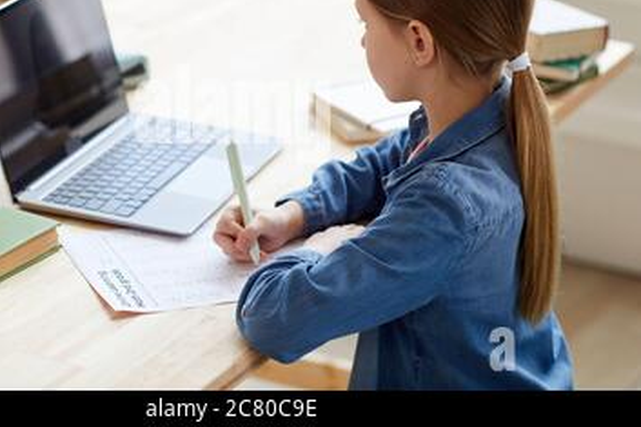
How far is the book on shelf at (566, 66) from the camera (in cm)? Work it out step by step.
Edge pixels: (532, 66), (599, 56)
Physical size ≈ 9.2 cm
Size in pixels = √((599 - 532)² + (66 - 56)²) = 68 px
Focal length ≈ 2170 px
Distance from the camera = focal length × physical size / size in pixels = 2170 × 9.2 / 68 = 293.6 cm
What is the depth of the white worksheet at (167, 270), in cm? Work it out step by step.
Edge pixels: (76, 270), (252, 268)
Physical size ≈ 19.8 cm
Size in pixels = √((252 - 76)² + (270 - 268)²) = 176 px
Distance from the camera = focal length × physical size / size in pixels = 2170 × 19.8 / 176 = 244.1 cm
